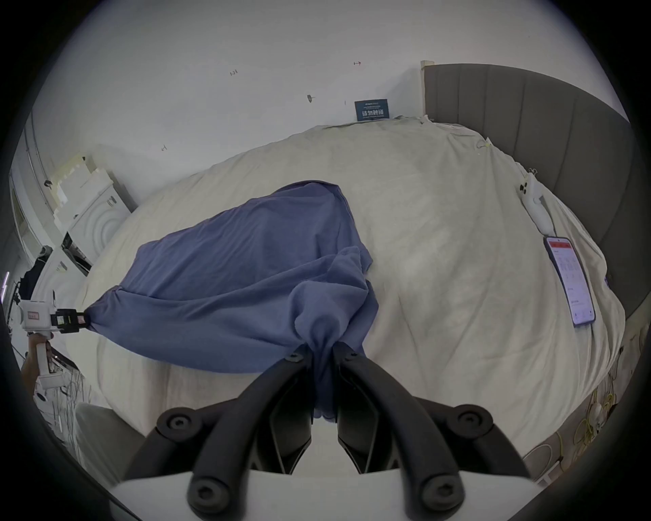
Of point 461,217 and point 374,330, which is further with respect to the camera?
point 461,217

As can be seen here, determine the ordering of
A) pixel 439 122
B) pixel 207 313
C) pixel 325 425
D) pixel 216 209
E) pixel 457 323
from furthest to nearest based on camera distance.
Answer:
1. pixel 439 122
2. pixel 216 209
3. pixel 207 313
4. pixel 457 323
5. pixel 325 425

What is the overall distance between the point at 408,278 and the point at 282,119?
1027 mm

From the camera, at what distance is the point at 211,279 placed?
0.784 feet

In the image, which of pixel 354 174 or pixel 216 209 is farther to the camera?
pixel 216 209

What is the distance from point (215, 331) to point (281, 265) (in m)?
0.11

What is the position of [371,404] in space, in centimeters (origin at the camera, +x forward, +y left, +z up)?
(5.6, -1.6, -5.2)

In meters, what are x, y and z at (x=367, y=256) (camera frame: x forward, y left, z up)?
(0.239, -0.052, 0.005)

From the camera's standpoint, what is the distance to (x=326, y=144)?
1.841ft

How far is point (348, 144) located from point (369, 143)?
0.07 m

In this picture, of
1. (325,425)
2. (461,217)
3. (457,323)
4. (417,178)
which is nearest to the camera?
(325,425)

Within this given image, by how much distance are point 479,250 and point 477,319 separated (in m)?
0.10

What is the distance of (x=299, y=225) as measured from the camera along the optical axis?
0.28 meters

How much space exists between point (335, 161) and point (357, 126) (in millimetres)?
463

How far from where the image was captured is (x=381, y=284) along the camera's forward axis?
0.22 meters

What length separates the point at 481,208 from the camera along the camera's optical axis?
247mm

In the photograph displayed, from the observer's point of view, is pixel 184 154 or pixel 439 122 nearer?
pixel 439 122

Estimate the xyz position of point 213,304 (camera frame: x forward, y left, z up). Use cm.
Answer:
(20.5, 13.7, -5.2)

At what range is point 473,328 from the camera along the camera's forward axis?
0.16 metres

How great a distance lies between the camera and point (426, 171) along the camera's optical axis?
33.8 cm

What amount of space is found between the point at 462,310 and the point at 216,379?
29.7 centimetres

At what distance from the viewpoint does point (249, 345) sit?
17.4 cm

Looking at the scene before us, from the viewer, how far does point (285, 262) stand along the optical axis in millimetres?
239
